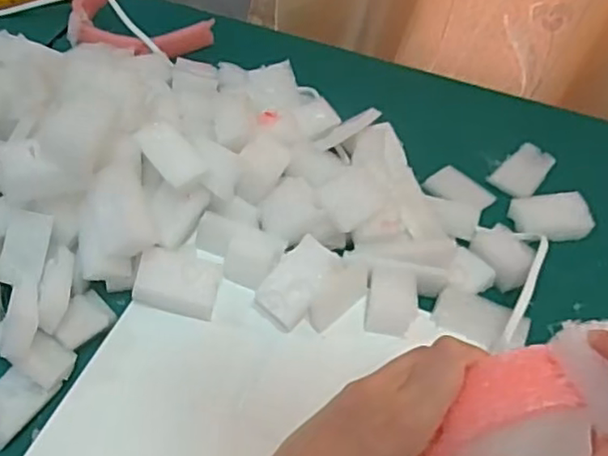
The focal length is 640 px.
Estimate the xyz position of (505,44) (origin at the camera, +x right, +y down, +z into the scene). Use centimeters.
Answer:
(16.3, -15.6, 60.3)

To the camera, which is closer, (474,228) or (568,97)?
(474,228)

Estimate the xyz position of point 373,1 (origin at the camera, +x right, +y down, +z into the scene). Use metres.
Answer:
(0.065, -0.235, 0.702)

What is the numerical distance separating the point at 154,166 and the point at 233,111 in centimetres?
6.4

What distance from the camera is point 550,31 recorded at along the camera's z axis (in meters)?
0.582

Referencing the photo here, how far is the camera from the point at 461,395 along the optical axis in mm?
285

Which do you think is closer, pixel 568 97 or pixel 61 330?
pixel 61 330

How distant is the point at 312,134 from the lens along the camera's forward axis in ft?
1.622

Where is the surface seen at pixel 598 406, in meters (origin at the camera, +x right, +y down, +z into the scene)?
(0.103, 0.066, 0.265)

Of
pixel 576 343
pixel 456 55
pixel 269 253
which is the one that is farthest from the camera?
pixel 456 55

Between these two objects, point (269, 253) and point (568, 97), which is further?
point (568, 97)

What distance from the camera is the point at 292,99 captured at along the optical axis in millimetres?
502

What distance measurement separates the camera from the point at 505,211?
519 millimetres

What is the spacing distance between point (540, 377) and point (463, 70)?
41.0cm

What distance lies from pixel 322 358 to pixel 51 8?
0.459 m

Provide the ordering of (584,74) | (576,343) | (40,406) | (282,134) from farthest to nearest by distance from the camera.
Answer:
(584,74) > (282,134) > (40,406) > (576,343)

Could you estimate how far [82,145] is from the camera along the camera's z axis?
354 mm

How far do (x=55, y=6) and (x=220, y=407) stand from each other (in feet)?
1.521

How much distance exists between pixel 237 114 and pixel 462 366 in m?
0.219

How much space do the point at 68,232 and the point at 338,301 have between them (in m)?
0.175

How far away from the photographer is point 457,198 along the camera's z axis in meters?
0.524

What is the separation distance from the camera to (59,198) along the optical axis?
37.3 centimetres

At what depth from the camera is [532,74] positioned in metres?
0.617
